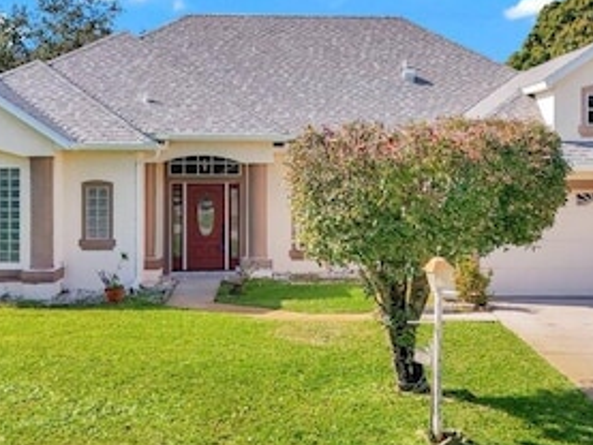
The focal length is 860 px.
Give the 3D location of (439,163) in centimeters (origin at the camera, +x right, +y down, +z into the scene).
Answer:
(152, -62, 900)

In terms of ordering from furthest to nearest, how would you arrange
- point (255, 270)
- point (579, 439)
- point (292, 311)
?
point (255, 270), point (292, 311), point (579, 439)

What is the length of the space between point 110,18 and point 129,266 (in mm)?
26113

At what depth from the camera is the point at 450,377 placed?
11278 millimetres

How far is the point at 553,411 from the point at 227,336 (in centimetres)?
567

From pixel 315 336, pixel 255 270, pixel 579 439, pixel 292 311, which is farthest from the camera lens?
pixel 255 270

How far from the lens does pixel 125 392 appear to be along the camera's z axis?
35.0 feet

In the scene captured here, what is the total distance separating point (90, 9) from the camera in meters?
41.8

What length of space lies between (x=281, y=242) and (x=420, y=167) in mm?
12293

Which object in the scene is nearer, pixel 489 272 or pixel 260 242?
pixel 489 272

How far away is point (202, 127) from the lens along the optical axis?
812 inches

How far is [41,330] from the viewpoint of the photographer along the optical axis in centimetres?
1475

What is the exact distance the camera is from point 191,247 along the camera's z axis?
856 inches

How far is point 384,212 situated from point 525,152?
69.9 inches

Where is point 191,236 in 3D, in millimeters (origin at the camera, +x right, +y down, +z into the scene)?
(-2610, 332, 21740)

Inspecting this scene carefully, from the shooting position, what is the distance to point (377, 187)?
915 centimetres

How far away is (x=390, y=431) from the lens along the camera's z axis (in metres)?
9.16

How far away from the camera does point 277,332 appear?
14.2m

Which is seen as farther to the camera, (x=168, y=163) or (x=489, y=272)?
(x=168, y=163)

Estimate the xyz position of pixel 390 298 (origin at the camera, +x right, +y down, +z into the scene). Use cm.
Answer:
(114, 91, 1035)

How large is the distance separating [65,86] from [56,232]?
4094 millimetres

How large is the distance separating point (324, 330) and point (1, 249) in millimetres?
7840
